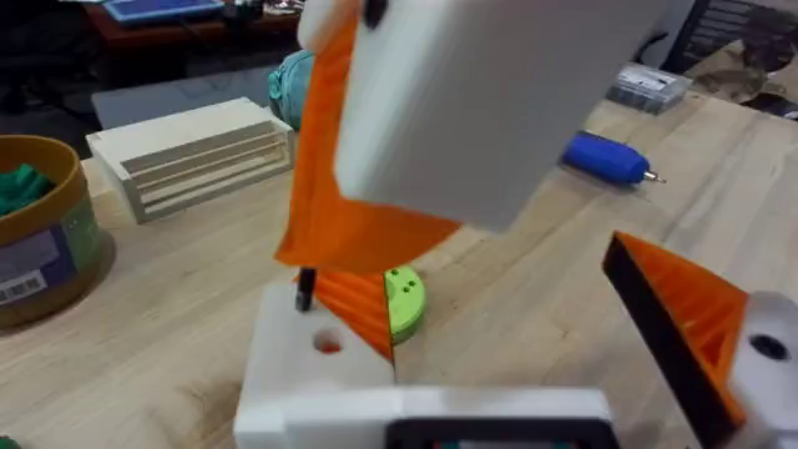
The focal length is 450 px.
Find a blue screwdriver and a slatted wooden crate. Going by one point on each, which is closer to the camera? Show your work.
Blue screwdriver: at (609, 159), depth ~ 54.4 cm
Slatted wooden crate: at (193, 152), depth ~ 48.4 cm
Comparison: 48.4 < 54.4
Closer: slatted wooden crate
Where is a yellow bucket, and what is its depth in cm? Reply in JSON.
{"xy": [51, 255], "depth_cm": 32.7}
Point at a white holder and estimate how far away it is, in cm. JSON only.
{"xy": [293, 373], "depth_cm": 10.6}
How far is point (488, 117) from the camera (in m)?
0.08
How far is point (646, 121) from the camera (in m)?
0.72
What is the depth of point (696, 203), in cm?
54.0
